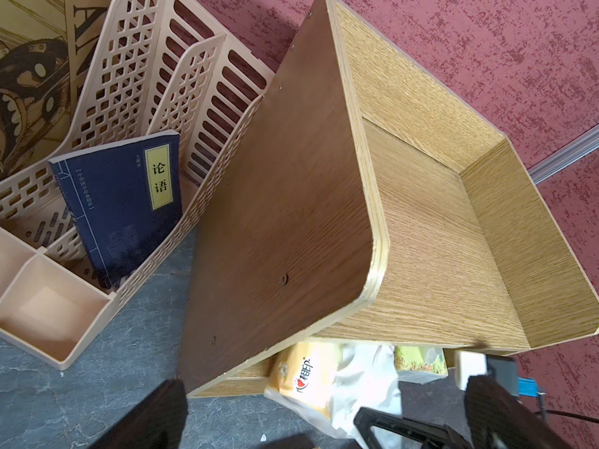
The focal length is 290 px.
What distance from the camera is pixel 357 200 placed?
0.481ft

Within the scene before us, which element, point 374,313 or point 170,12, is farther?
point 170,12

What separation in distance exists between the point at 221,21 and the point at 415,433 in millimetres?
561

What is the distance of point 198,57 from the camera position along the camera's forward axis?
0.356 m

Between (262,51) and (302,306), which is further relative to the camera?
(262,51)

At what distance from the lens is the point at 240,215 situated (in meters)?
0.319

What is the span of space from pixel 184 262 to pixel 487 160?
49.2 centimetres

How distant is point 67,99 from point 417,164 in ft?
1.479

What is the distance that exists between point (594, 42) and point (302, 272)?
70.3 centimetres

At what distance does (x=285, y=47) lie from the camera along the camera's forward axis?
0.499 meters

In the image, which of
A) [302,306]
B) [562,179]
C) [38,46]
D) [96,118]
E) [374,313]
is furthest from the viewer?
[562,179]

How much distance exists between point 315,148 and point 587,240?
809mm

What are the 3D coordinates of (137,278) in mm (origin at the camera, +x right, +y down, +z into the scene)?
(-213, 67, 415)

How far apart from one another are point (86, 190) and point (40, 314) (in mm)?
157

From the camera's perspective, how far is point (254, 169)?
12.33 inches

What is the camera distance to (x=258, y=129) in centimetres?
33.5

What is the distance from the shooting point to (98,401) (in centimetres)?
37.3

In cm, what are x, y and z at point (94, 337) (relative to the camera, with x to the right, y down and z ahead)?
(-24.8, 12.9, 38.5)

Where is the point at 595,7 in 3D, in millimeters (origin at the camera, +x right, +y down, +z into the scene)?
(488, -335, 441)

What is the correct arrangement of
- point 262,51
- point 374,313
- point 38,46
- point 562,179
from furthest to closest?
point 562,179 > point 262,51 > point 38,46 > point 374,313

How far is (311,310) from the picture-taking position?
162mm

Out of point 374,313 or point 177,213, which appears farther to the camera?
point 177,213

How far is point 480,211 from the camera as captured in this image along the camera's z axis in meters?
0.402
